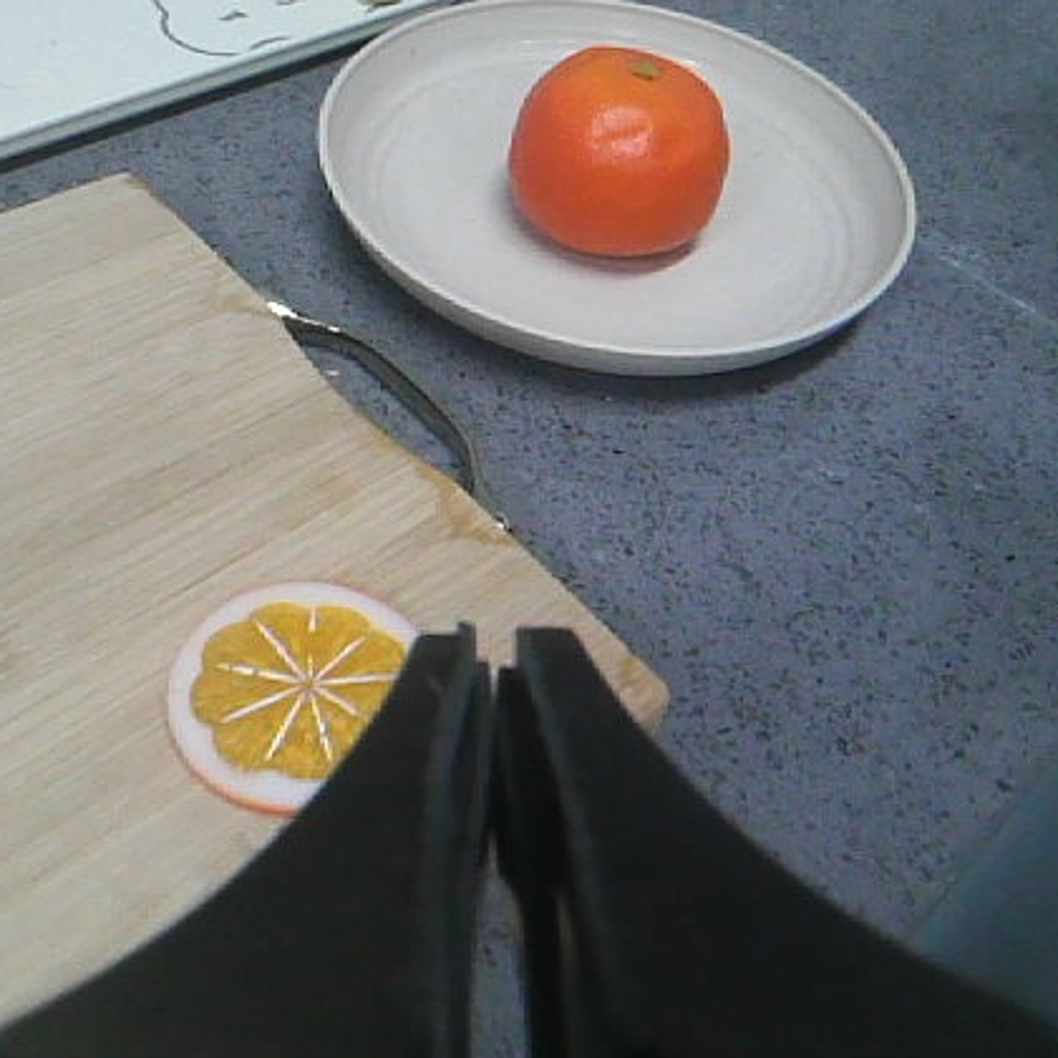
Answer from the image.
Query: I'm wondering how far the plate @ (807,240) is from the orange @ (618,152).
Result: About 9.5 cm, straight-line.
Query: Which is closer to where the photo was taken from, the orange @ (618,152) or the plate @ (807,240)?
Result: The orange is closer to the camera.
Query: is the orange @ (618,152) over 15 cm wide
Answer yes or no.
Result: no
